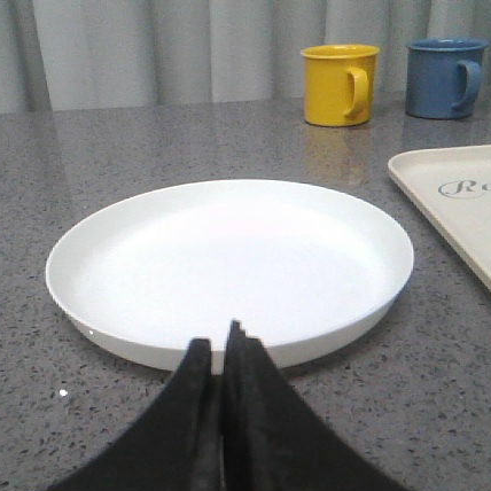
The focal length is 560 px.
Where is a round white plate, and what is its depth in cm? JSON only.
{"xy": [227, 270], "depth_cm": 30.6}
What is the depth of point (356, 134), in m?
0.538
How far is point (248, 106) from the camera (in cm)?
67.1
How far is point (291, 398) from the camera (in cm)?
9.2
